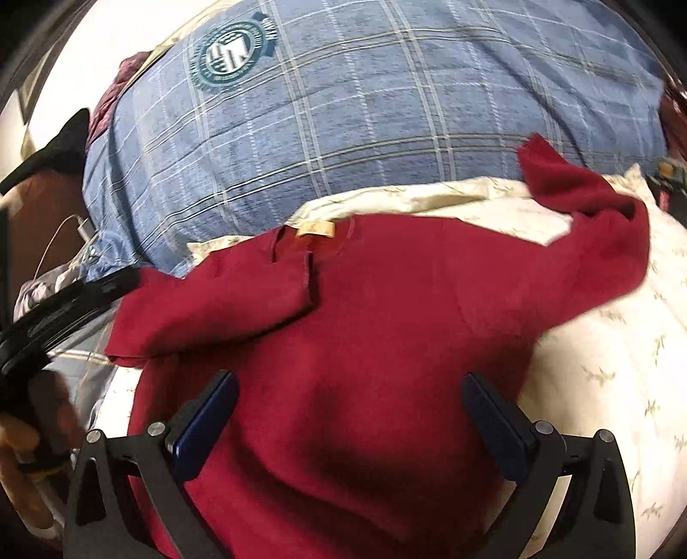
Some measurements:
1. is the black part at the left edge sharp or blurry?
Blurry, out of focus
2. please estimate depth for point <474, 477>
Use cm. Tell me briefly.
Approximately 9.2 centimetres.
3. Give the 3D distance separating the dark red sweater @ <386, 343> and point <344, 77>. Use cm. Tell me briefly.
~30.5 centimetres
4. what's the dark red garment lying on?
It's lying on a cream patterned cloth.
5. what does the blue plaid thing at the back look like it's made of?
Woven fabric
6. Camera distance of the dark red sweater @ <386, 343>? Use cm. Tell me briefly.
I'd estimate 16.8 centimetres.
